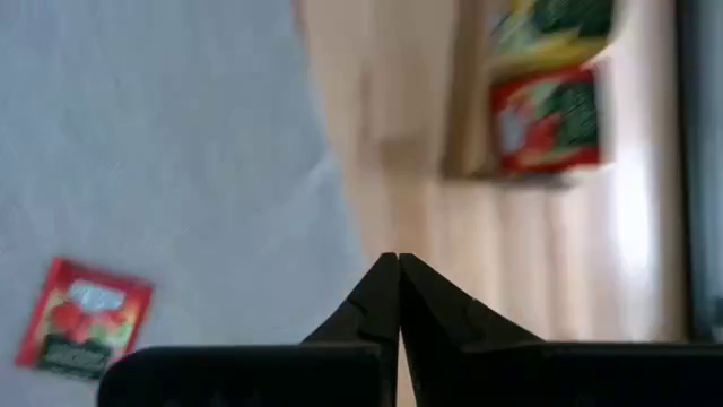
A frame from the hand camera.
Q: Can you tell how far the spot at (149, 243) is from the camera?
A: 25.9 cm or so.
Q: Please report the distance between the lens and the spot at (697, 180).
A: Estimated at 34.1 cm.
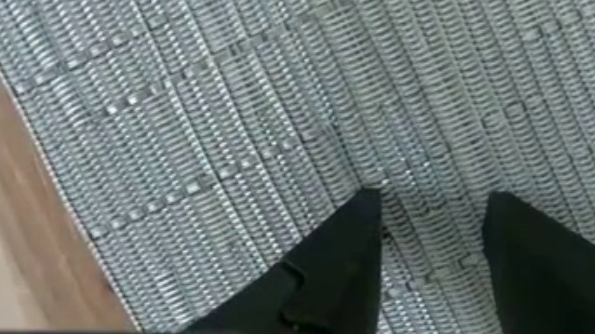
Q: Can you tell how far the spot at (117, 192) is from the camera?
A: 11.6 cm or so.
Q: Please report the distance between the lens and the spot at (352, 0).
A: Estimated at 10.0 cm.
